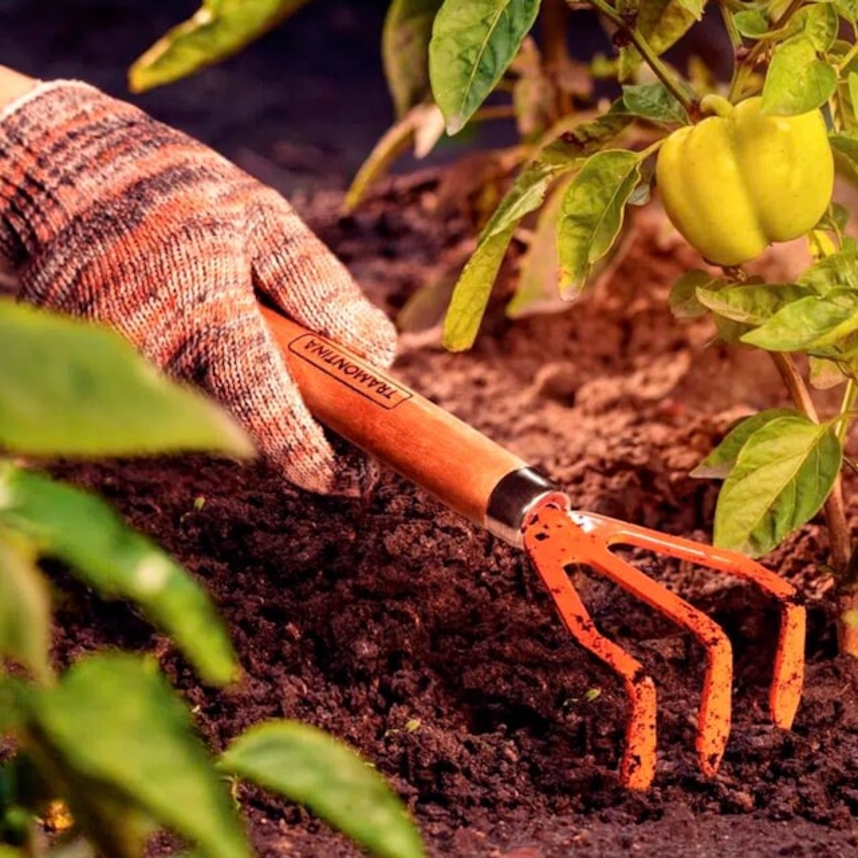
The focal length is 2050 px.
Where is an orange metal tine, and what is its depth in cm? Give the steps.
Position in the image: (597, 642)
Edge pixels: (538, 514), (653, 776)
Span in the image = sqrt((653 - 538)^2 + (776 - 514)^2) = 286 px
Actual span ≈ 10.7 cm
Distance from the camera = focal length * actual span / span in the image = 2050 * 10.7 / 286 = 76.7 cm
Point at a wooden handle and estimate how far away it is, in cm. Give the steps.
Position in the image: (393, 421)
Edge pixels: (262, 309), (492, 491)
Span in the image = sqrt((492 - 262)^2 + (491 - 309)^2) = 293 px
Actual span ≈ 11.7 cm
Distance from the camera = focal length * actual span / span in the image = 2050 * 11.7 / 293 = 81.9 cm
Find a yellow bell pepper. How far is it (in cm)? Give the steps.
Position in the image: (744, 178)
Edge pixels: (664, 204), (830, 152)
Span in the image = sqrt((830 - 664)^2 + (204 - 152)^2) = 174 px
Actual span ≈ 6.5 cm
Distance from the camera = focal length * actual span / span in the image = 2050 * 6.5 / 174 = 76.6 cm
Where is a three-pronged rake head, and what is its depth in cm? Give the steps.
Position in the image: (595, 553)
Edge pixels: (534, 510), (786, 727)
Span in the image = sqrt((786 - 534)^2 + (727 - 510)^2) = 333 px
Actual span ≈ 12.6 cm
Distance from the camera = focal length * actual span / span in the image = 2050 * 12.6 / 333 = 77.6 cm
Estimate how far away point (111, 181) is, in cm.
87.9
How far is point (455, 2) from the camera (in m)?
0.772
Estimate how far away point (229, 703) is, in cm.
79.3
